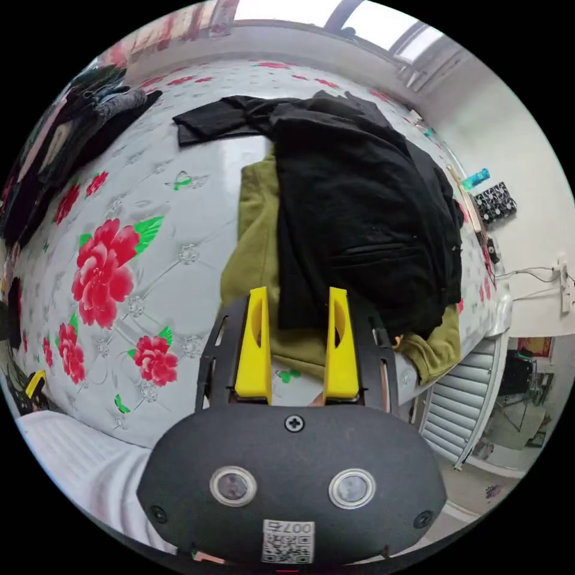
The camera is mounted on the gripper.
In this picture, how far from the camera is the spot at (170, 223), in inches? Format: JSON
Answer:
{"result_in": 9.4}
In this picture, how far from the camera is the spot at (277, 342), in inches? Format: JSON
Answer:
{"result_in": 9.7}
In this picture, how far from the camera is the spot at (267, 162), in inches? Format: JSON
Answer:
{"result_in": 10.1}
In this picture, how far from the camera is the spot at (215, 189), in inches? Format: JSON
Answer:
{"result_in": 10.4}
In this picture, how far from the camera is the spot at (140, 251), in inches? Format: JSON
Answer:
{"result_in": 8.7}
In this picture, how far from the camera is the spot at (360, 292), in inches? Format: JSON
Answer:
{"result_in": 10.1}
